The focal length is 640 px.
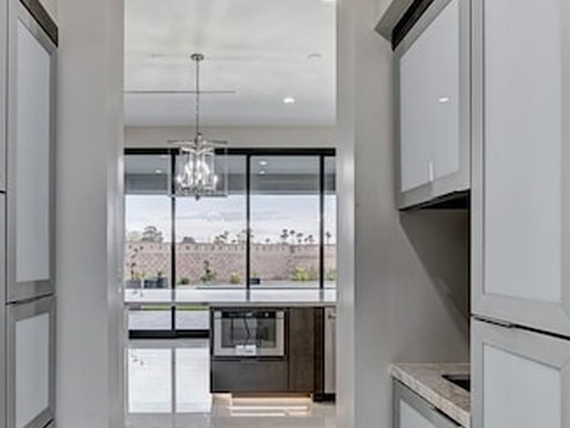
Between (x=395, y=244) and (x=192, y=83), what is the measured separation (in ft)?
13.4

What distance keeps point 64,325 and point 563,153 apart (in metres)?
1.84

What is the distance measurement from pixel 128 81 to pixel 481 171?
485 cm

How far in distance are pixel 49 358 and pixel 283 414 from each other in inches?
134

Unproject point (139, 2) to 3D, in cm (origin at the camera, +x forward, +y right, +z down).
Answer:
(423, -96, -138)

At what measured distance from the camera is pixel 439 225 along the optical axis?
2.61 m

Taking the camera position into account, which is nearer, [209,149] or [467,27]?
[467,27]

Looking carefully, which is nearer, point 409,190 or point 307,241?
point 409,190

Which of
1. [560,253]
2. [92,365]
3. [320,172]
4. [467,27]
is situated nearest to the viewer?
[560,253]

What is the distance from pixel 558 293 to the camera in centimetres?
131

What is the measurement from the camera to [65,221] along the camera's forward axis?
2.42 m

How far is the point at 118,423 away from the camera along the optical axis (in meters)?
2.68

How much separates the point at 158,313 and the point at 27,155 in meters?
7.84

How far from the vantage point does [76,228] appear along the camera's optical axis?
7.95 feet

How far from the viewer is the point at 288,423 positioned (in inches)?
199

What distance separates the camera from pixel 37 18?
219cm

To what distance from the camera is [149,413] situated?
5269mm

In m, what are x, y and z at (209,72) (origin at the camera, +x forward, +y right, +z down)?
(5.83, -0.69, -1.27)

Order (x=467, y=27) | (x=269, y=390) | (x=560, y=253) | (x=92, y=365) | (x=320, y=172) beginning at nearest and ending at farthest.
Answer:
(x=560, y=253)
(x=467, y=27)
(x=92, y=365)
(x=269, y=390)
(x=320, y=172)

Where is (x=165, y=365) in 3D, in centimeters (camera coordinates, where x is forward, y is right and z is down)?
(751, -144, 184)

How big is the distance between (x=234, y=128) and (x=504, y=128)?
6974 millimetres

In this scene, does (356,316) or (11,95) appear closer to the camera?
(11,95)

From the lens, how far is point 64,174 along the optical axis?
2.43 m
